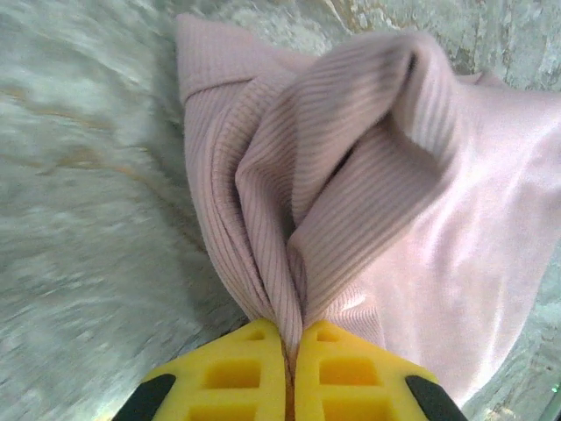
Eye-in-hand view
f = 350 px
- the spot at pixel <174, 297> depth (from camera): 12.1 centimetres
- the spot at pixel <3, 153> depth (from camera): 9.0 centimetres
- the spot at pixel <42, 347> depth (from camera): 10.1 centimetres
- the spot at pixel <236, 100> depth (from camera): 9.4 centimetres
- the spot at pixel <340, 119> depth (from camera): 7.3 centimetres
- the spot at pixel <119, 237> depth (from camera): 10.9 centimetres
